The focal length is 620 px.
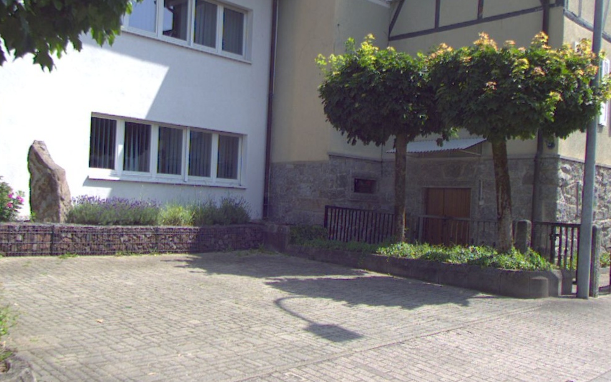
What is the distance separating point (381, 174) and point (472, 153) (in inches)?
89.6

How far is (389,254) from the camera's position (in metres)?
10.8

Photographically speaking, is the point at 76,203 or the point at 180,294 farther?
the point at 76,203

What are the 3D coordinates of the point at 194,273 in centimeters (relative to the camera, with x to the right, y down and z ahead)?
(-164, 117, 896)

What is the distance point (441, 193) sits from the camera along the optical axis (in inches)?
564

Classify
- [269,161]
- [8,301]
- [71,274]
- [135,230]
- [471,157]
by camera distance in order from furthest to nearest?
1. [269,161]
2. [471,157]
3. [135,230]
4. [71,274]
5. [8,301]

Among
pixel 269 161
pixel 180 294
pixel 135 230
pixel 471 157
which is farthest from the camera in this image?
pixel 269 161

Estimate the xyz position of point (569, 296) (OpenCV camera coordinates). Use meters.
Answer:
(3.70, 1.44, 9.35)

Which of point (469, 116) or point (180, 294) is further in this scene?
point (469, 116)

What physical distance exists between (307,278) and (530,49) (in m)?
6.91

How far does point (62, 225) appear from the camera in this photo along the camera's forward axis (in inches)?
376

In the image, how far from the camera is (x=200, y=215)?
12.2 meters

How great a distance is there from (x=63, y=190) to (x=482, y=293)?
6828mm

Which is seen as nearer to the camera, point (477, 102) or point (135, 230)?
point (477, 102)

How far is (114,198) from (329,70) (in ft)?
14.7

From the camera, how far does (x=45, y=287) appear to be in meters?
7.05

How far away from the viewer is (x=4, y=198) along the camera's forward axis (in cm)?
900

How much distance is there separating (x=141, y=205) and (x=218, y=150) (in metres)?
5.50

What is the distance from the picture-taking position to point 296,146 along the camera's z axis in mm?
14585

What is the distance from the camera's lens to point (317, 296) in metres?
7.85

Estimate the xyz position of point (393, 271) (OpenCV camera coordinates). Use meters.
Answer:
(1.44, 1.30, 10.65)

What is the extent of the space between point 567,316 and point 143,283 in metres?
5.29

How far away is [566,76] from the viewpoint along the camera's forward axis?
9019 millimetres
